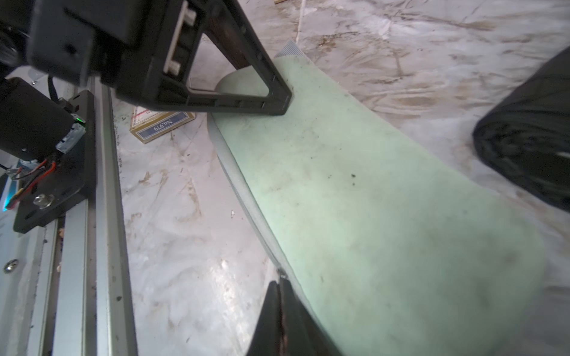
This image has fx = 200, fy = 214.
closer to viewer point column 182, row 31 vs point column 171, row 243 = Point column 182, row 31.
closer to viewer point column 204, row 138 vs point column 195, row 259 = Point column 195, row 259.
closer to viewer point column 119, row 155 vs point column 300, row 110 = Point column 300, row 110.
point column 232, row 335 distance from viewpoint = 0.106m.
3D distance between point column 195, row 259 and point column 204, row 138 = 0.103m.
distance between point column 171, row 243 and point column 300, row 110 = 0.128m.
